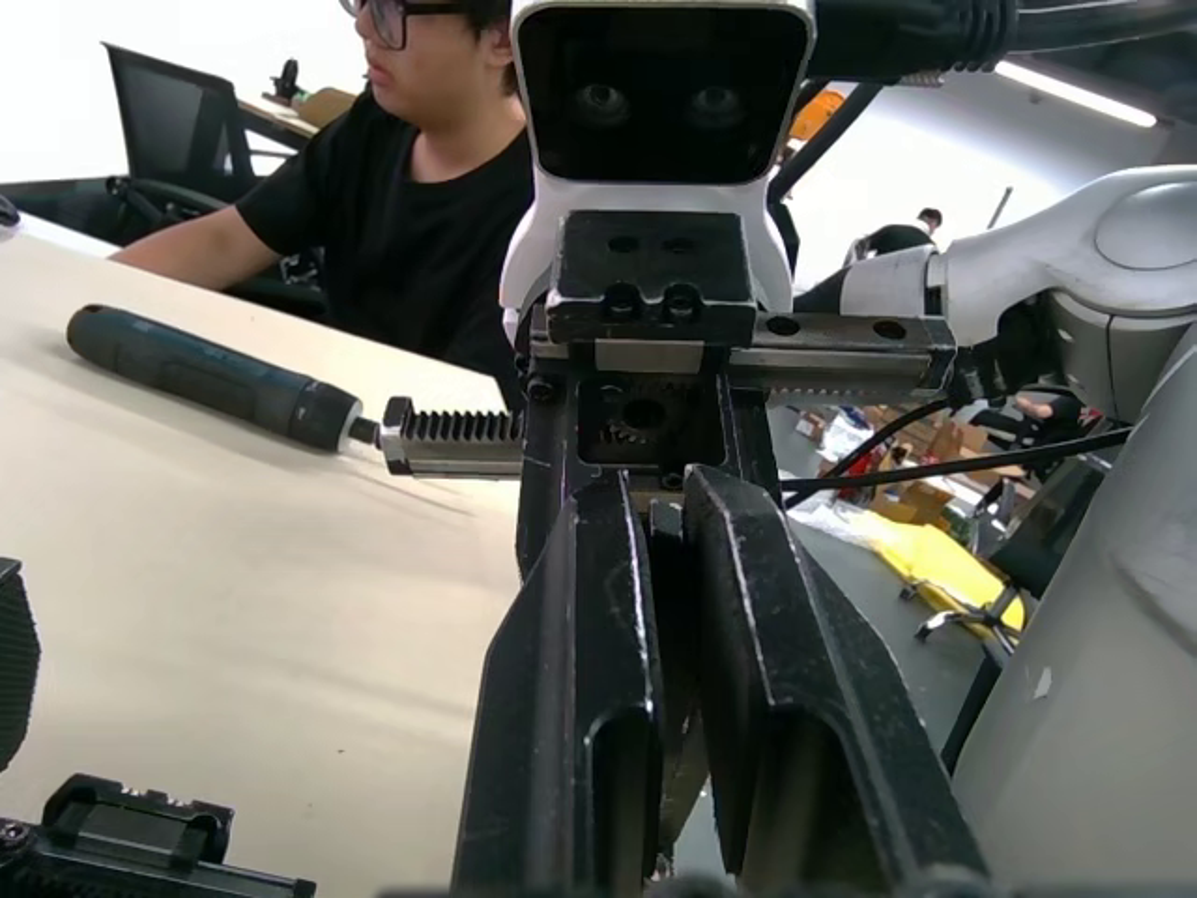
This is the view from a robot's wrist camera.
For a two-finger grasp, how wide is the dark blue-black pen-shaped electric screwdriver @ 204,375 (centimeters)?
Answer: Somewhere near 3.8 centimeters.
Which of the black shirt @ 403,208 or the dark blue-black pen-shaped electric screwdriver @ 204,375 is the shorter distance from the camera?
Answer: I'd say the dark blue-black pen-shaped electric screwdriver.
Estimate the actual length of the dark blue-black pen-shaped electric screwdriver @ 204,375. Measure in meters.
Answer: Somewhere around 0.180 meters.
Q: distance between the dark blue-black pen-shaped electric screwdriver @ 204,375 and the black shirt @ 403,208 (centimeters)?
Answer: 50.8 centimeters
